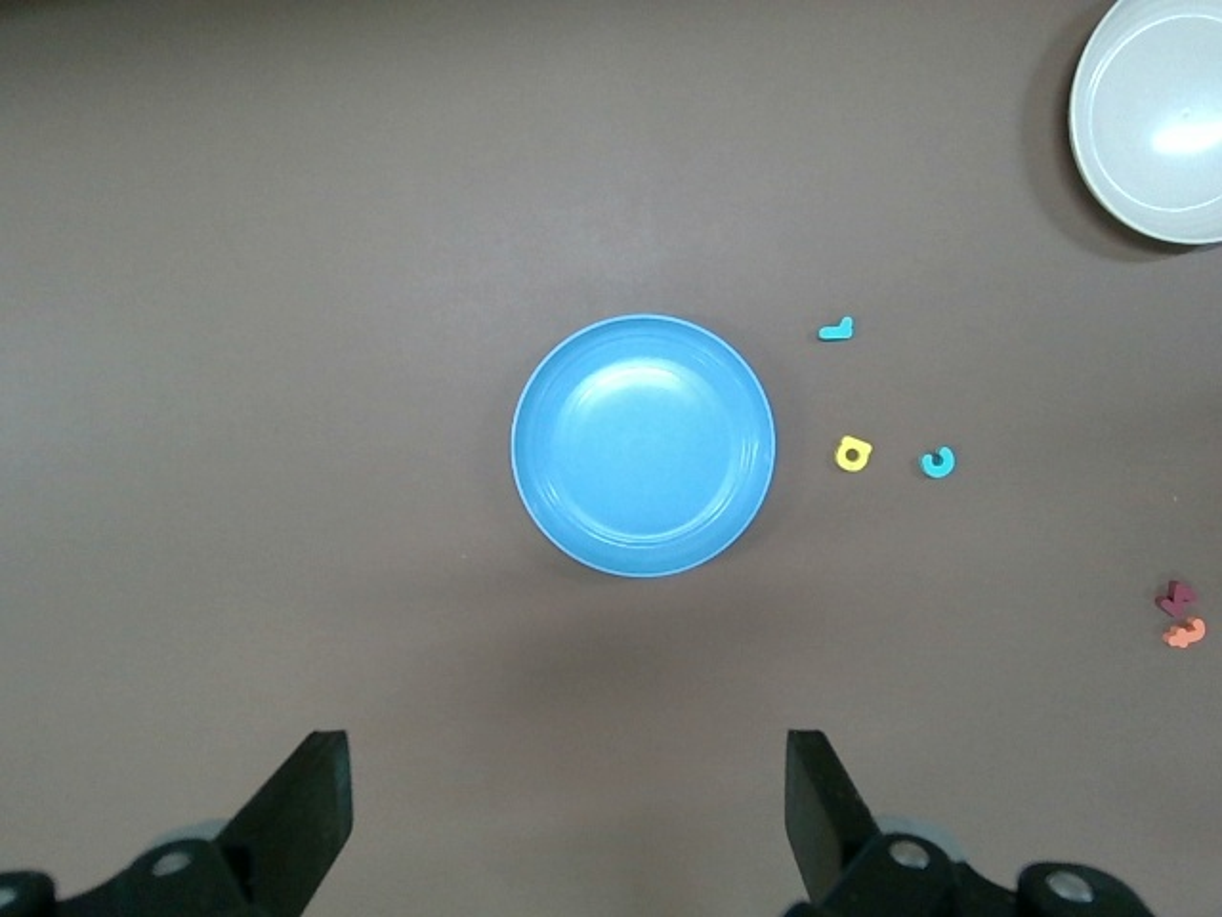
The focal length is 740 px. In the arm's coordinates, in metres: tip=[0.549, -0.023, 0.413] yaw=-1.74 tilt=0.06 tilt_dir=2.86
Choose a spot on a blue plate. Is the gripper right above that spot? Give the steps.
Blue plate: at (642, 447)
Where the gripper would land: (607, 470)
Offset right in the picture: about 0.027 m
Offset up in the picture: about 0.017 m
Picture right, in the arm's axes = (cos(yaw), sin(yaw)) = (cos(-1.74), sin(-1.74)) = (-0.168, -0.986)
Picture up, in the arm's axes = (-sin(yaw), cos(yaw)) = (0.986, -0.168)
Move = offset right * picture right + offset up * picture up = 0.027 * (-0.168, -0.986) + 0.017 * (0.986, -0.168) = (0.012, -0.029) m
New position = tip + move = (0.549, -0.023) + (0.012, -0.029) = (0.561, -0.052) m
Distance to move = sqrt(0.012^2 + (-0.029)^2) = 0.031 m
Lined up (within 0.02 m)? 0.031 >= 0.02, so no
